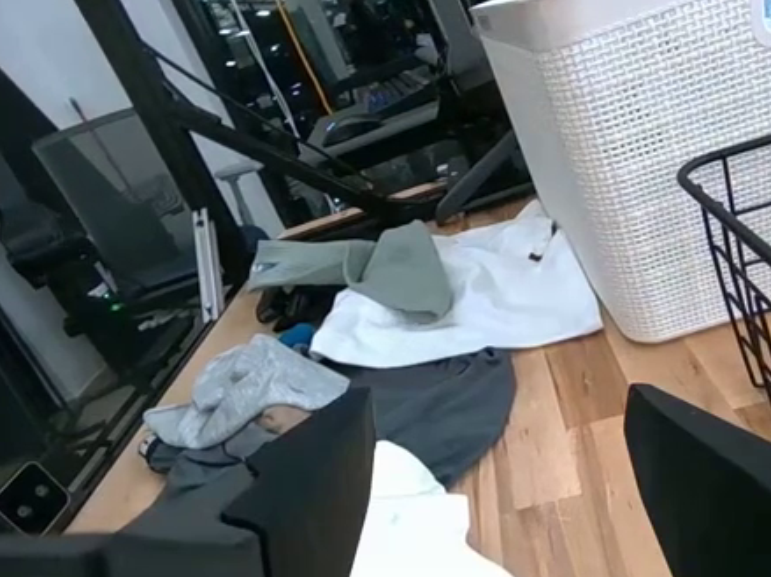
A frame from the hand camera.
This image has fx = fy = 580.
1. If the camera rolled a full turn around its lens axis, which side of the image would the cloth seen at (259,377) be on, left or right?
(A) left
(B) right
(A) left
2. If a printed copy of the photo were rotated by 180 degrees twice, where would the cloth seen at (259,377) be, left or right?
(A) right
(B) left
(B) left
